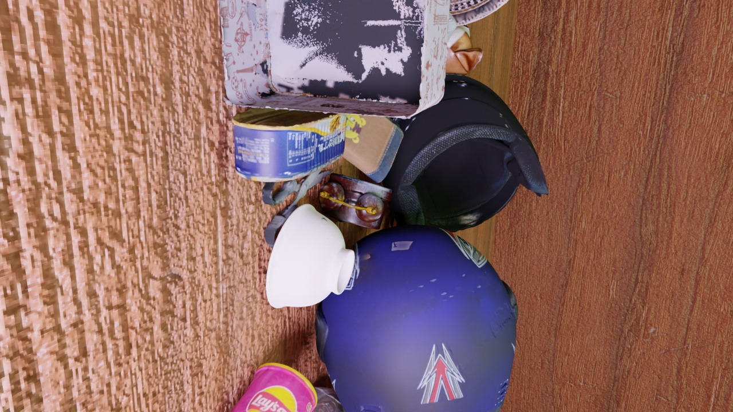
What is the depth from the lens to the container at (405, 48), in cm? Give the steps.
Edges: (343, 54), (447, 54)
Physical size across the line of sight: about 11.3 cm
Size in the image = 447 - 343 = 104 px
Focal length: about 530 px
Depth = focal length * physical size / size in the image = 530 * 11.3 / 104 = 57.6 cm
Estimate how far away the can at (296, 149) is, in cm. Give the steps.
Edges: (234, 145), (344, 145)
Physical size across the line of sight: about 10.3 cm
Size in the image = 344 - 234 = 110 px
Depth = focal length * physical size / size in the image = 530 * 10.3 / 110 = 49.6 cm
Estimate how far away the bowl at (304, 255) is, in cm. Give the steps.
Edges: (308, 203), (308, 306)
Physical size across the line of sight: about 11.1 cm
Size in the image = 306 - 203 = 103 px
Depth = focal length * physical size / size in the image = 530 * 11.1 / 103 = 57.1 cm
